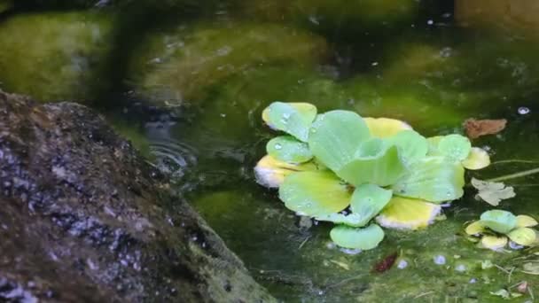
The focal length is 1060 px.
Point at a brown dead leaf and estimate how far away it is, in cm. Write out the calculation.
Location: (483, 127)
Edge pixels: (465, 128), (506, 124)
Apparent size = √((506 - 465)² + (128 - 124)²) = 41 px
Real size ≈ 3.0 cm
Distance from the camera = focal length × real size / apparent size = 1060 × 3.0 / 41 = 77.6 cm
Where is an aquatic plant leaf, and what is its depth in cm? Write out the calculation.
Location: (432, 181)
Edge pixels: (392, 186), (464, 177)
Apparent size = √((464 - 392)² + (186 - 177)²) = 73 px
Real size ≈ 4.9 cm
Distance from the camera = focal length × real size / apparent size = 1060 × 4.9 / 73 = 71.2 cm
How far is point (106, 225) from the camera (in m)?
0.55
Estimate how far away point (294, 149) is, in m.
0.76
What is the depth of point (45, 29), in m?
0.93
